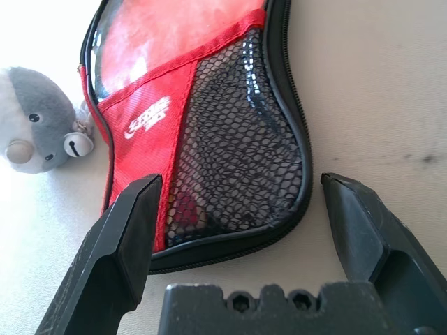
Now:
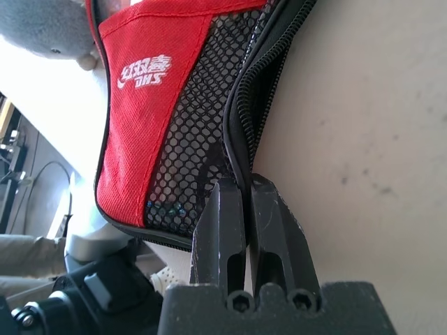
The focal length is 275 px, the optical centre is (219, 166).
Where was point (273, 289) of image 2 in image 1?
on the gripper
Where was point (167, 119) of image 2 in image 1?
moved
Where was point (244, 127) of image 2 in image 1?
moved
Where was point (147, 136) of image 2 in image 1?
moved
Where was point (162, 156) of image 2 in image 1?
moved
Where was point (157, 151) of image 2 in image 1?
moved
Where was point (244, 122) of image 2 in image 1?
moved
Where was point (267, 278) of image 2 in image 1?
on the gripper
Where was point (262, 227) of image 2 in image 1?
on the gripper
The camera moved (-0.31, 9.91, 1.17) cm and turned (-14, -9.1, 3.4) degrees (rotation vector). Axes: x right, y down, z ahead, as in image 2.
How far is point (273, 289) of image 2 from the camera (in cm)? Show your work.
Match in image 1: it moves with the camera, so can't triangulate
Depth by eye ≈ 5.8 cm
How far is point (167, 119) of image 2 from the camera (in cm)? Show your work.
Match in image 1: it moved, so can't triangulate
Depth by eye ≈ 12.5 cm
